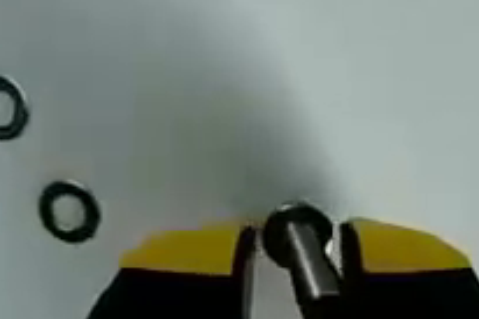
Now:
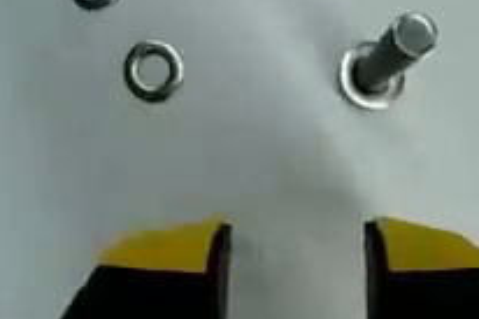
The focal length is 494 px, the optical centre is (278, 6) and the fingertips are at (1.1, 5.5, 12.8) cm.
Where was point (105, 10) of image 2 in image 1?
[14, 141]
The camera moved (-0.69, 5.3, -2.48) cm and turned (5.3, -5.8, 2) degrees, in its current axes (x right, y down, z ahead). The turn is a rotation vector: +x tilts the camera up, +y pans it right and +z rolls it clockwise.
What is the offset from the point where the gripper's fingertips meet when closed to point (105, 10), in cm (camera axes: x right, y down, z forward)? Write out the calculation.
Same point in image 1: (14, 141)
Lens distortion: too large to triangulate
Depth ≈ 15.5 cm
Right of the camera ≈ -5.7 cm
Down from the camera ≈ 0.1 cm
From the fingertips = (right, down, depth) - fingertips = (-5.7, 0.1, 15.5) - (1.1, 5.5, 12.8) = (-6.8, -5.4, 2.7) cm
Between the fingers? no
